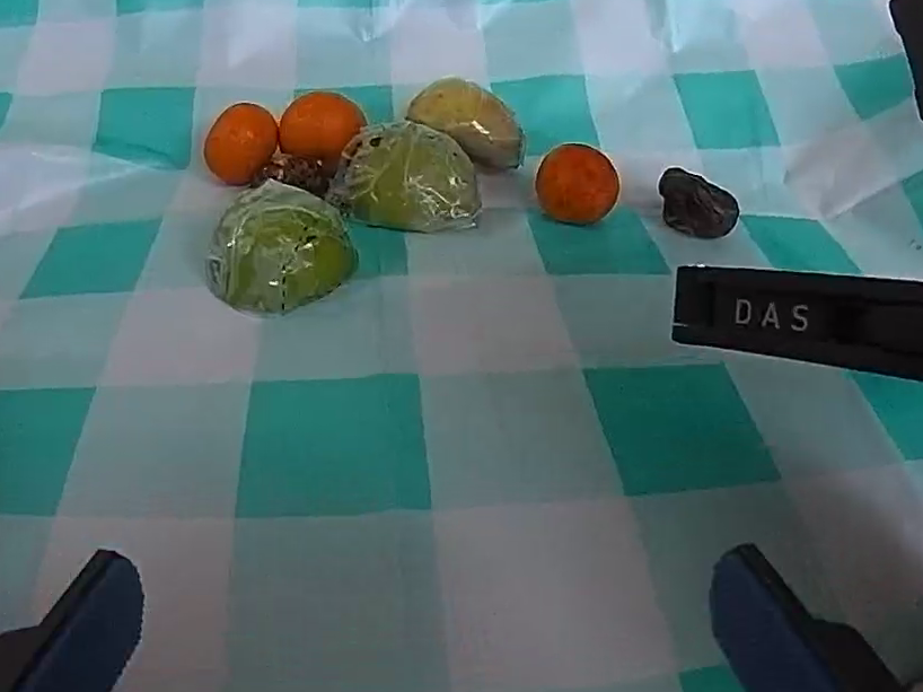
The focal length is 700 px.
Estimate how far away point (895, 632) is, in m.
0.159
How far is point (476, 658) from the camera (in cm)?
16.0
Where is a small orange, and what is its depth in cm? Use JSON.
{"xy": [578, 182], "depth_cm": 29.7}
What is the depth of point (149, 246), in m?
0.295
